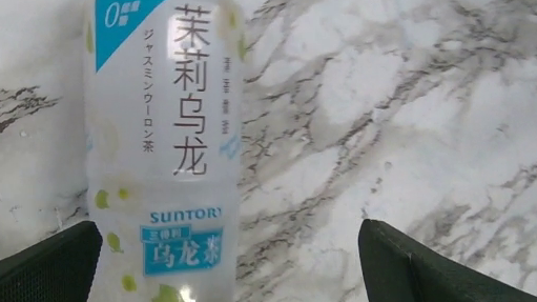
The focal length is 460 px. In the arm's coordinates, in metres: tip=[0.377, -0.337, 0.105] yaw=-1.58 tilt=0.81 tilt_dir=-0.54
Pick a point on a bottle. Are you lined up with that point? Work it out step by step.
Bottle: at (163, 19)
Spot straight below the gripper: (197, 210)
Offset right in the picture: about -0.010 m
Offset up in the picture: about 0.068 m
Picture right, in the arm's axes = (cos(yaw), sin(yaw)) = (cos(-1.58), sin(-1.58)) = (-0.009, -1.000)
Picture up, in the arm's axes = (-sin(yaw), cos(yaw)) = (1.000, -0.009)
Move = offset right * picture right + offset up * picture up = -0.010 * (-0.009, -1.000) + 0.068 * (1.000, -0.009) = (0.068, 0.009) m
New position = tip + move = (0.377, -0.337) + (0.068, 0.009) = (0.445, -0.328) m
Length of the move = sqrt(0.068^2 + 0.009^2) = 0.069 m
Lined up (within 0.02 m)? 0.069 >= 0.02, so no
